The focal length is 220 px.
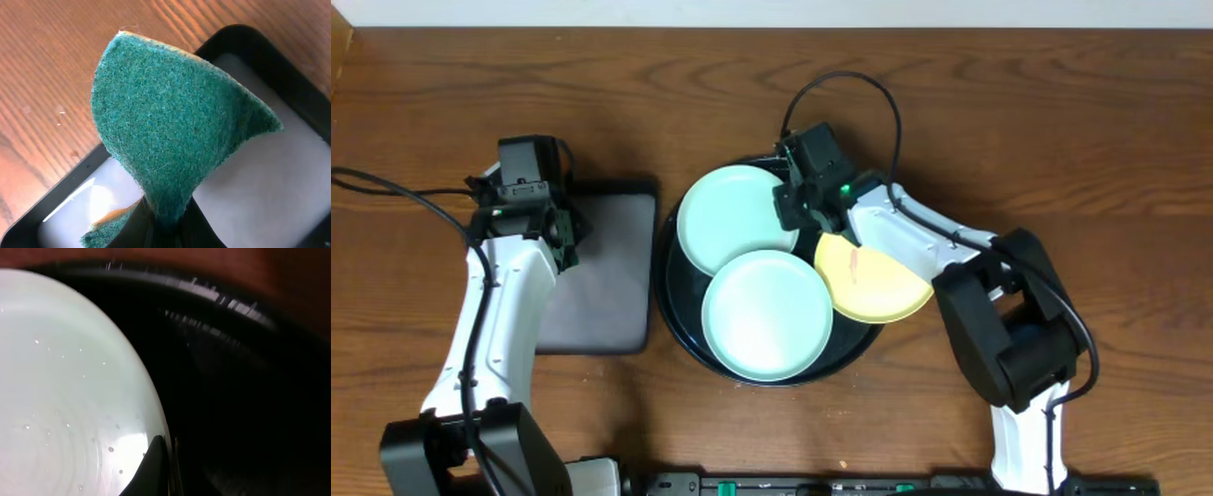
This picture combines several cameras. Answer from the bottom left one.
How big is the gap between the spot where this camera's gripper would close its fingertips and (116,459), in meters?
0.025

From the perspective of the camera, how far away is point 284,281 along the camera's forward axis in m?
0.112

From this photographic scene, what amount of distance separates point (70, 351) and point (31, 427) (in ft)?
0.148

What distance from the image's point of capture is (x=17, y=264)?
14.2 centimetres

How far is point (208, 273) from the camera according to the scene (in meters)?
0.120

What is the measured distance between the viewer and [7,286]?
113mm

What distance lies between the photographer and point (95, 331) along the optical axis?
0.347 ft

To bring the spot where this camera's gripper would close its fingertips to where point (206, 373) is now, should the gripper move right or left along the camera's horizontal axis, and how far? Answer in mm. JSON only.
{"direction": "right", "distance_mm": 21}

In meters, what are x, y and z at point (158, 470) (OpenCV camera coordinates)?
(-0.002, 0.029, 0.065)

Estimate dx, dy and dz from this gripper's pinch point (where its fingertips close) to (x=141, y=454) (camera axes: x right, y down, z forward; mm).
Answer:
(-10, 4, 8)

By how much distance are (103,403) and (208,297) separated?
0.069m

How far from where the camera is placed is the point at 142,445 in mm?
102

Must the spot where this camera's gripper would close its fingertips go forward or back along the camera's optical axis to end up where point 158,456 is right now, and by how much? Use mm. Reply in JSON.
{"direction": "back", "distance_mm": 21}

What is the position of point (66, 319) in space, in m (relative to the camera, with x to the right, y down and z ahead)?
(-0.048, -0.026, 0.109)

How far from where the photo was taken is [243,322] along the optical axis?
0.332 ft

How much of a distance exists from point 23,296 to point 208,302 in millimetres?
93

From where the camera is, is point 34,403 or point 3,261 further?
point 3,261

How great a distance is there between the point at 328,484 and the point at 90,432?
0.367ft

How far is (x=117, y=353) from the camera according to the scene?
0.104 metres

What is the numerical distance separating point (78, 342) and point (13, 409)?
5.2cm

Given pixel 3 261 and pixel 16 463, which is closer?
pixel 16 463

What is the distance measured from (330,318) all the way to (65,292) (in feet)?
0.417

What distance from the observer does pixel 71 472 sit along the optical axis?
0.109 m

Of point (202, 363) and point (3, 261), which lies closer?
point (202, 363)

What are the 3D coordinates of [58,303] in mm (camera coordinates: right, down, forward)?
(-52, -33, 108)
